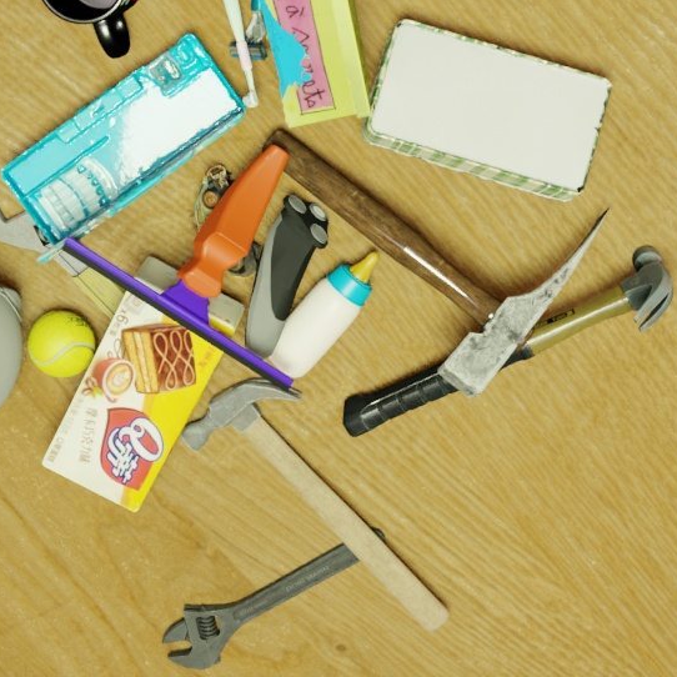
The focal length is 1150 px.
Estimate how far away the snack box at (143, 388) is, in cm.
111.8
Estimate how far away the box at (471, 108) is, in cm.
103.0
